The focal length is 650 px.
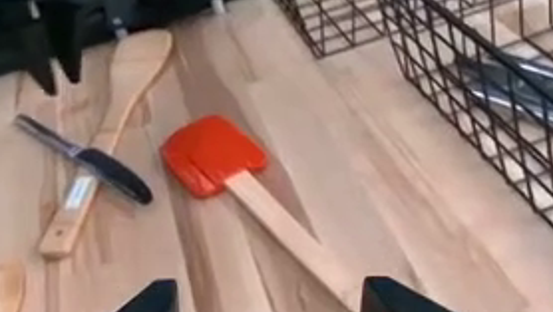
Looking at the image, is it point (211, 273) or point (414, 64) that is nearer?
point (211, 273)

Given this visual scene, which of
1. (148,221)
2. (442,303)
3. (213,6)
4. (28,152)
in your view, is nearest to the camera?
(442,303)

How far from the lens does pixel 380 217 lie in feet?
1.397

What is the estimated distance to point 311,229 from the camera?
0.428 metres

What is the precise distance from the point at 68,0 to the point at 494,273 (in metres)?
0.345

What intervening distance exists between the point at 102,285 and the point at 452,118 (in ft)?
0.920

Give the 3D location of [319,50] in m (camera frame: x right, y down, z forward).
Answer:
(0.037, -0.095, 0.598)

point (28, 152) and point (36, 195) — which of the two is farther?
point (28, 152)

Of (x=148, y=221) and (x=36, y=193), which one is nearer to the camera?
(x=148, y=221)

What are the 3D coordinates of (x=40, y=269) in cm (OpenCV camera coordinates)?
(-16.9, 8.1, 44.2)

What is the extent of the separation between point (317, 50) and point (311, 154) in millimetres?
146

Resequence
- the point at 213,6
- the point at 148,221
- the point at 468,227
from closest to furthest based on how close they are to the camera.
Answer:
the point at 468,227 → the point at 148,221 → the point at 213,6

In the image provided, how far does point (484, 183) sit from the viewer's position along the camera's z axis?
43.4 centimetres

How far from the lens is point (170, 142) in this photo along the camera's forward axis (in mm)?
518

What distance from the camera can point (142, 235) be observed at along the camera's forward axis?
45.1cm

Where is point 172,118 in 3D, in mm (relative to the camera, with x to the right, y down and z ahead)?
(-92, -33, 558)

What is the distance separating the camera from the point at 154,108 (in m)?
0.577

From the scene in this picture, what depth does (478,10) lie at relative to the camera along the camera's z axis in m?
0.598

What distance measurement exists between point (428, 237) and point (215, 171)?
0.162 meters

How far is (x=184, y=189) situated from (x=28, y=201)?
13.3 cm

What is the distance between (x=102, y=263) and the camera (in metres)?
0.436

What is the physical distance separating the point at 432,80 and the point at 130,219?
0.260m

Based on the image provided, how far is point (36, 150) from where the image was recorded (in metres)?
0.561
